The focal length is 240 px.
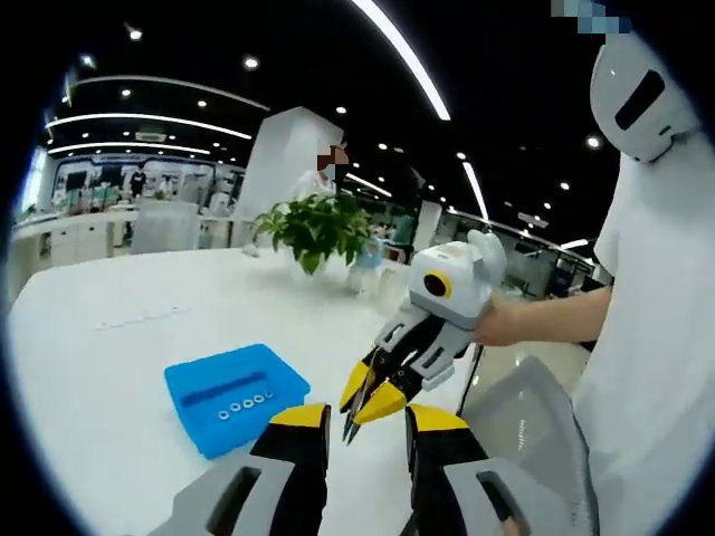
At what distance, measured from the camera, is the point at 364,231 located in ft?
2.67

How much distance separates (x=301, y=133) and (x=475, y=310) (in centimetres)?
342.7

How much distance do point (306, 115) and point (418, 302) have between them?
3505 millimetres

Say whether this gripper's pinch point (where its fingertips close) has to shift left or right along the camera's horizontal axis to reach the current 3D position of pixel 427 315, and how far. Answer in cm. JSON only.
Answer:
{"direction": "right", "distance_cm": 5.5}

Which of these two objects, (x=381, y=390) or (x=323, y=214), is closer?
(x=381, y=390)

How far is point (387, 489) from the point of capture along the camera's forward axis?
0.20m

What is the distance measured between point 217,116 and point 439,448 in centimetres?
513.7

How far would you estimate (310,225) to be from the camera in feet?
2.21

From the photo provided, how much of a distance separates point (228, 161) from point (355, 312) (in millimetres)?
4958

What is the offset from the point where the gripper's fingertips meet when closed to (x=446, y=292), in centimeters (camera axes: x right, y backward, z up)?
(6.1, -7.6, 5.7)

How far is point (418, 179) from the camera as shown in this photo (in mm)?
1923

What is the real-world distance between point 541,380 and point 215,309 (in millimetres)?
659

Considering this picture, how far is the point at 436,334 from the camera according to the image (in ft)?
0.73

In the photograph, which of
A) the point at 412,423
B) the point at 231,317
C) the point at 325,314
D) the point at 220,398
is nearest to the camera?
the point at 412,423

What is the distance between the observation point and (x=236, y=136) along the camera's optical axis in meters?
3.38

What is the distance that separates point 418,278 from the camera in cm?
20.8

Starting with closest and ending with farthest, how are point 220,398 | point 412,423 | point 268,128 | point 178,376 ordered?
point 412,423 → point 178,376 → point 220,398 → point 268,128

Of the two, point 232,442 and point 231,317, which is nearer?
point 232,442

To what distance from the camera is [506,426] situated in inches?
9.50

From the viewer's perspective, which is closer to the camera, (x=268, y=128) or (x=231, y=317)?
(x=231, y=317)

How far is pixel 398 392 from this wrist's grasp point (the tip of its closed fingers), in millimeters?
73

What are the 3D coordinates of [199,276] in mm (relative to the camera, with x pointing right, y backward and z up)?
(-560, -631, 46)

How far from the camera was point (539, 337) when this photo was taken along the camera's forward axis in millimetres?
231

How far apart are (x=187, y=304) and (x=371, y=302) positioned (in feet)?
1.92

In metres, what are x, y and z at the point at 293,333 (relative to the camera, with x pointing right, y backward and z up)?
(-0.167, -0.496, -0.095)

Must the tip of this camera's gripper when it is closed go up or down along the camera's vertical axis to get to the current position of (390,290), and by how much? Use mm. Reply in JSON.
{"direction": "up", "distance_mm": 56}

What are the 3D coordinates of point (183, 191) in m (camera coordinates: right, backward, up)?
(-2.753, -2.464, 1.467)
